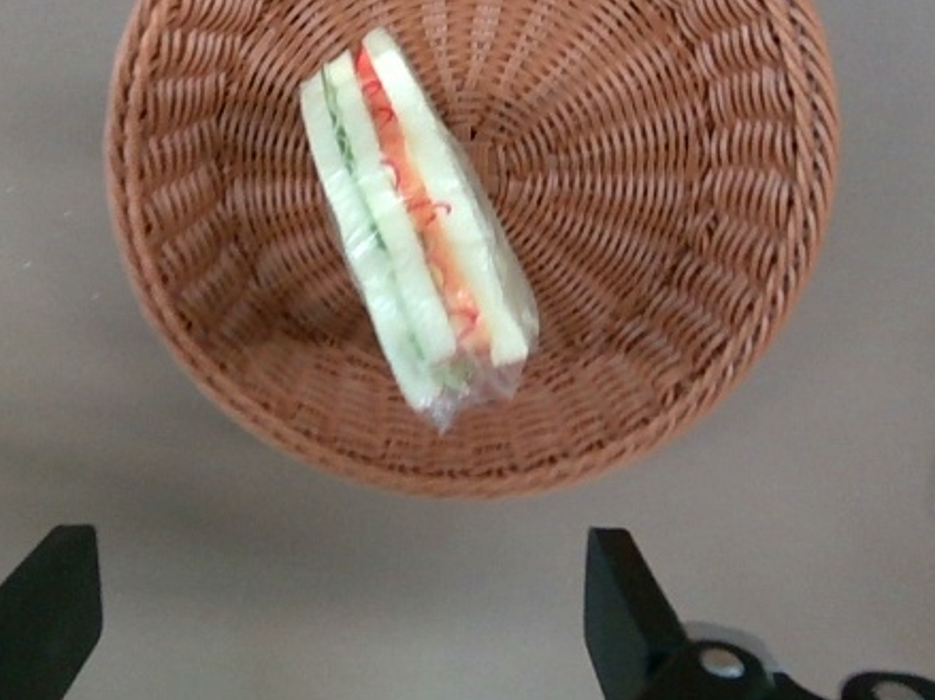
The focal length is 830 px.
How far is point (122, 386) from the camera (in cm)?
43.3
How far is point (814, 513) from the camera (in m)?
0.446
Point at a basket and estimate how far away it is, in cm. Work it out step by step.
Position in the image: (661, 32)
Edge pixels: (107, 141), (838, 141)
Size in pixels = 838 - 107 = 731 px
True size: about 28.7 cm
Depth = focal length * true size / size in pixels = 830 * 28.7 / 731 = 32.6 cm
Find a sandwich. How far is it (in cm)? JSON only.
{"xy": [416, 243], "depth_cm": 29.8}
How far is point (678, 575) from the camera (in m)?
0.464
